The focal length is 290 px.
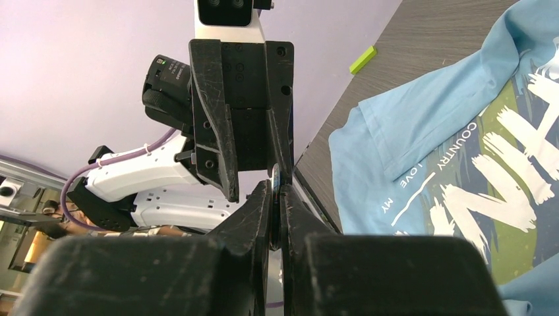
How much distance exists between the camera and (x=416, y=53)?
20.92 inches

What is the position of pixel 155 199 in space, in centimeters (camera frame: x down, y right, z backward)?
(6.9, -21.1, -47.7)

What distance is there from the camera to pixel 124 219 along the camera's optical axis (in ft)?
1.523

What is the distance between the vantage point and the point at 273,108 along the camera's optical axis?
193 millimetres

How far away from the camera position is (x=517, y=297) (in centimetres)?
20.0

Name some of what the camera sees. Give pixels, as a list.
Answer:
- small white round disc [275, 174]

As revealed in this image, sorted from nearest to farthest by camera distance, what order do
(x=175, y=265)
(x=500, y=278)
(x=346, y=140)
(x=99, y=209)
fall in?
1. (x=175, y=265)
2. (x=500, y=278)
3. (x=99, y=209)
4. (x=346, y=140)

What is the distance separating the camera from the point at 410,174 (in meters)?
0.425

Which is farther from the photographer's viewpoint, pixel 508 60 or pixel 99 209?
pixel 99 209

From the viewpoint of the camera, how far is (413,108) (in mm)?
468

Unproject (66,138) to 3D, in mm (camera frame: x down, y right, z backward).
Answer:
(-49, -510, -672)

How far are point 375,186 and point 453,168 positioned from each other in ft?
0.429

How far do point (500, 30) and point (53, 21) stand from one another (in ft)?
2.530

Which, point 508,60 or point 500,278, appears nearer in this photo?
point 500,278

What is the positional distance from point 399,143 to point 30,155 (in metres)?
0.812

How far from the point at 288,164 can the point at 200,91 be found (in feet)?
0.254

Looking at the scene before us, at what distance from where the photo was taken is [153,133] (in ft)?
2.320

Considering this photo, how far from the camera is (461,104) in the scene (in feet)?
1.296
